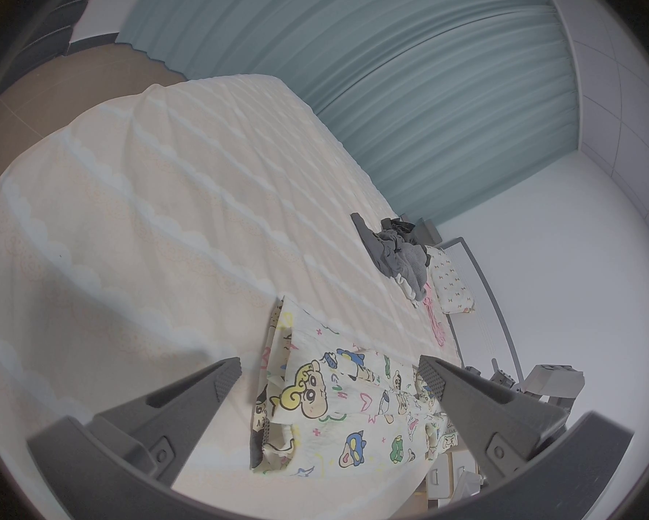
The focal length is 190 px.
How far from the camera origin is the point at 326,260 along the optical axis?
308mm

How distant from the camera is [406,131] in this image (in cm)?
117.6

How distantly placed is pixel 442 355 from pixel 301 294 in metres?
0.847

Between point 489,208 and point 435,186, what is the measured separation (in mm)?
715

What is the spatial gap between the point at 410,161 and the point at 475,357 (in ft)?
5.425

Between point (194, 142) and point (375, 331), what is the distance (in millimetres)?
407

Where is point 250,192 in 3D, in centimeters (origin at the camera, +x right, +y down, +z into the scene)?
(-9.9, -9.0, 23.7)

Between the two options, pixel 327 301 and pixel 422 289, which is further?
pixel 422 289

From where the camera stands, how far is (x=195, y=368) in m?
0.105

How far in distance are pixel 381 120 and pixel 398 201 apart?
790 mm

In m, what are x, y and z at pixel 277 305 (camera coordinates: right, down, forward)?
(-0.049, 0.047, 0.191)

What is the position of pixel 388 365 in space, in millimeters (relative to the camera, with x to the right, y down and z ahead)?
(109, 180, 286)

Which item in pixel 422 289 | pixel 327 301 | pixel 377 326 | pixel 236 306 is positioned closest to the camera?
pixel 236 306

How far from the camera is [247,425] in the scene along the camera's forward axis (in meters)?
0.107

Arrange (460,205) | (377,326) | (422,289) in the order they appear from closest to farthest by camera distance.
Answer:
1. (377,326)
2. (422,289)
3. (460,205)

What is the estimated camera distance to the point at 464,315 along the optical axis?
4.340 ft

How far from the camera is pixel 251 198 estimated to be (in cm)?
23.3

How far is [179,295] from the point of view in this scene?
4.74 inches

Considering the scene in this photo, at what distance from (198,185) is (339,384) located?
0.800ft

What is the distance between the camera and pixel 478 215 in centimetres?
163.3

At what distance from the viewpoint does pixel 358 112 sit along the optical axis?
108.9cm

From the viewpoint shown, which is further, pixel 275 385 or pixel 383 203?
pixel 383 203

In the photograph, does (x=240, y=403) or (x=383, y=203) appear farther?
(x=383, y=203)
